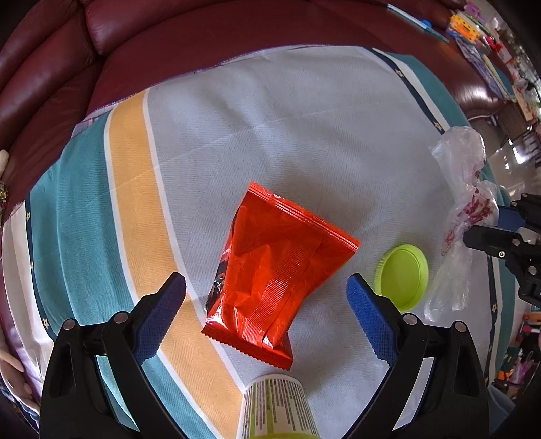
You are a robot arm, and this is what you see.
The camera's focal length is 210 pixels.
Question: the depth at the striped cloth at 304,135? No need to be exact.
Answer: about 6 inches

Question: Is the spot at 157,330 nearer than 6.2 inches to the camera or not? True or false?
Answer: true

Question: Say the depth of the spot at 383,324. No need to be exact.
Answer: about 3 inches

